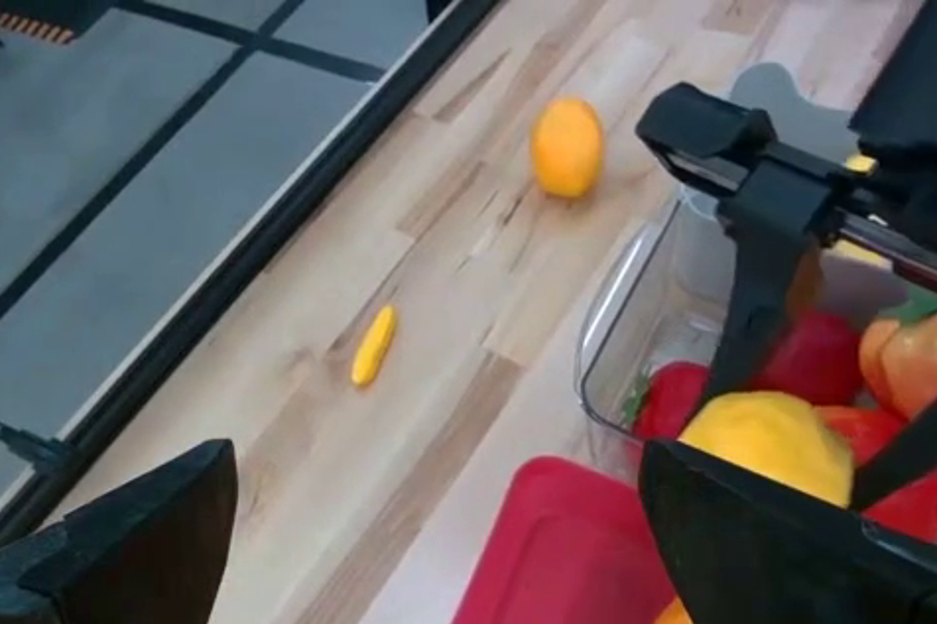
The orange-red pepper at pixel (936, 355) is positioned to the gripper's right.
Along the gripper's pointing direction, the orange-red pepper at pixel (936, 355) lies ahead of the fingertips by 15.7 centimeters.
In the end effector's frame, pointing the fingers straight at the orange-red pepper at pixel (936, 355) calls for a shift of 22.5 centimeters right and 3.4 centimeters down.
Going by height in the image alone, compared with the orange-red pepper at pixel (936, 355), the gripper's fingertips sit lower.
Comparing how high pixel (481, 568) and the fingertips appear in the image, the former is lower.
